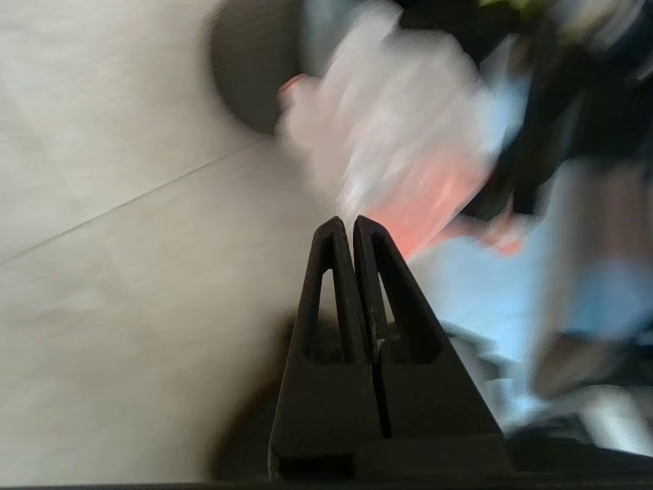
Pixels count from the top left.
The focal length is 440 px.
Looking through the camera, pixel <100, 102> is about 50.5cm away.
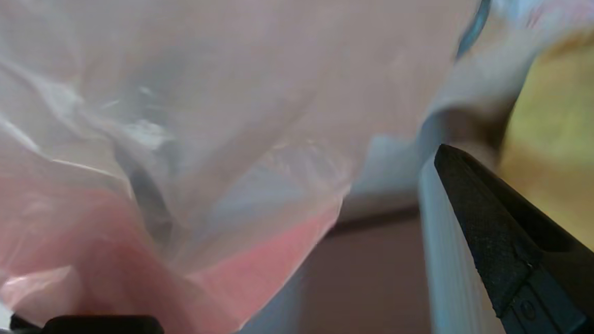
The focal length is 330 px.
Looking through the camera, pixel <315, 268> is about 113.6cm away.
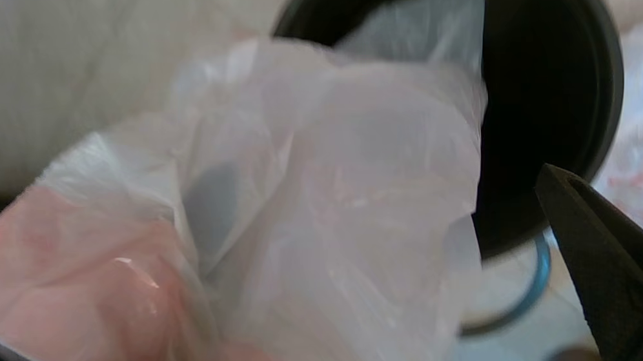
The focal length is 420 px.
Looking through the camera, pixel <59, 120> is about 61.5cm away.
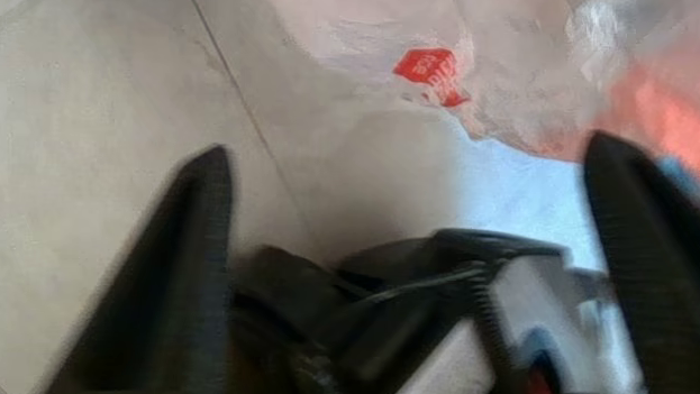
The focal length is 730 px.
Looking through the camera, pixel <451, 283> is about 55.2cm away.
